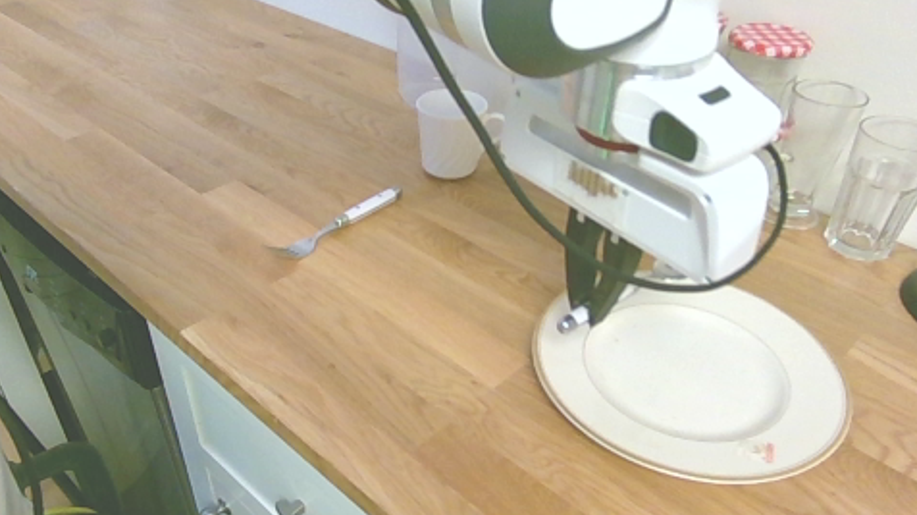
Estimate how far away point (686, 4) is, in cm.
39.8
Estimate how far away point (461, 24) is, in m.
0.374
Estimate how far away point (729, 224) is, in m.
0.429
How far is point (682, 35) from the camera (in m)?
0.409
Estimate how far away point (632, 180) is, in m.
0.478
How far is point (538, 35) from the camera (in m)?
0.347
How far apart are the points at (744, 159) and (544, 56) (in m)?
0.149
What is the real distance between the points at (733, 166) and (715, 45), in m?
0.071
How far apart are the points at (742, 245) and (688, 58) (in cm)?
11.4
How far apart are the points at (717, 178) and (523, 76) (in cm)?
16.4
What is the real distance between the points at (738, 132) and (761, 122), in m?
0.020
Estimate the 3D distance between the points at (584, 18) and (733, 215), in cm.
15.3
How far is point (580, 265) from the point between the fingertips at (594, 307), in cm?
4.3
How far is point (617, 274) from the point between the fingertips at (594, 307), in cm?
5.4
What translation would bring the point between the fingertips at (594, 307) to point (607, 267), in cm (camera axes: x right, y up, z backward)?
-0.2, 2.9, 4.8
